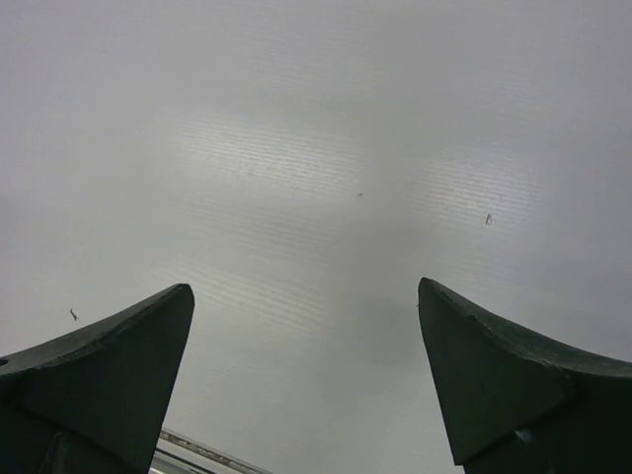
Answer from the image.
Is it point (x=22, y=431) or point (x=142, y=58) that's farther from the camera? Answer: I'd go with point (x=142, y=58).
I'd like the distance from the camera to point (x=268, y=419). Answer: Somewhere near 0.315 m.
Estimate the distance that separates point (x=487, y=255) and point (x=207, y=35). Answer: It comes to 0.275 m.
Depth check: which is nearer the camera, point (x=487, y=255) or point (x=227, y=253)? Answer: Point (x=487, y=255) sits closer.
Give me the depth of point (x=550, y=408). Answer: 0.064 m.
